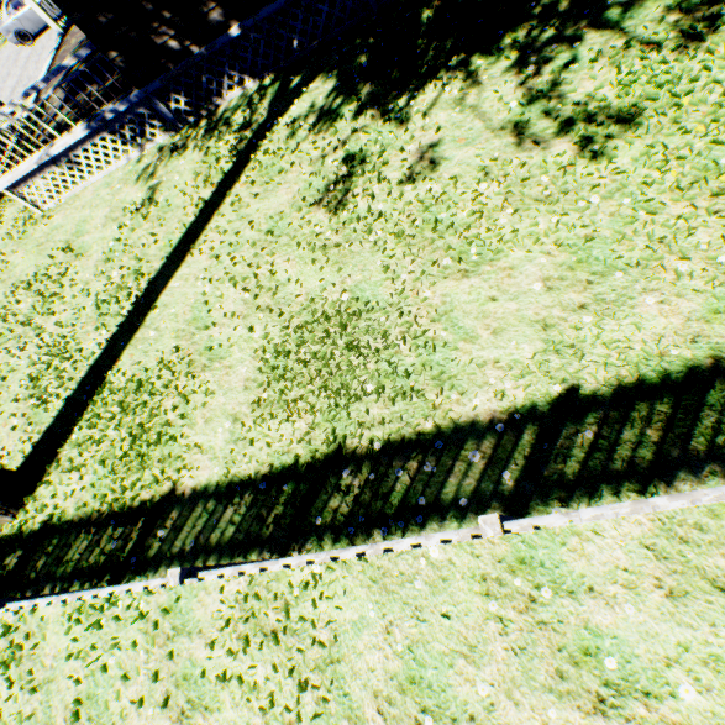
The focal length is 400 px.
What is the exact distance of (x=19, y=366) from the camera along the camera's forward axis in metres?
8.31

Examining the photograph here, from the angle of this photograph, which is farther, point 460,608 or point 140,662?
point 140,662

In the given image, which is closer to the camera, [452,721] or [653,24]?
[452,721]

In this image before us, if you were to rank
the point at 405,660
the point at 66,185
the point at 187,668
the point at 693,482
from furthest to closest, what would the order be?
the point at 66,185 > the point at 187,668 > the point at 405,660 > the point at 693,482

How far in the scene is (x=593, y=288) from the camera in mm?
4002

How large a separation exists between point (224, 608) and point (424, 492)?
8.54 feet

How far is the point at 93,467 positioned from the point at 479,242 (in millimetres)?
6484

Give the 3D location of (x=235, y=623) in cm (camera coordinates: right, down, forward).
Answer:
(-136, 278, 437)

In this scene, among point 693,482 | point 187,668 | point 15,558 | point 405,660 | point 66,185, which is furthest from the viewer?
point 66,185

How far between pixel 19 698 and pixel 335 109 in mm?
9782

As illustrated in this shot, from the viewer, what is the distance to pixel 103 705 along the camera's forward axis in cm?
459

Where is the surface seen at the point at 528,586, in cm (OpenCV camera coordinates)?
(140, 188, 338)

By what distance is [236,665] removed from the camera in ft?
13.8

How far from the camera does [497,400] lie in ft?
13.2

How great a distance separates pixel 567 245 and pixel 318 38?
7238mm

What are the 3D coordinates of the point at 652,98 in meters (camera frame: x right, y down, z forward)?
(3.36, -3.07, 4.40)

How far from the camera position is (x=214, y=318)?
631cm

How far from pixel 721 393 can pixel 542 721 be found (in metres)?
2.96

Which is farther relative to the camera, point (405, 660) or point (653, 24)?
point (653, 24)

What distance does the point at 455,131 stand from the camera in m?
5.58

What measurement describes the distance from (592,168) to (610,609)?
4460 millimetres

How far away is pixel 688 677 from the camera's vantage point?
2811mm

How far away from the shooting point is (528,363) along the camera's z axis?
4007 millimetres
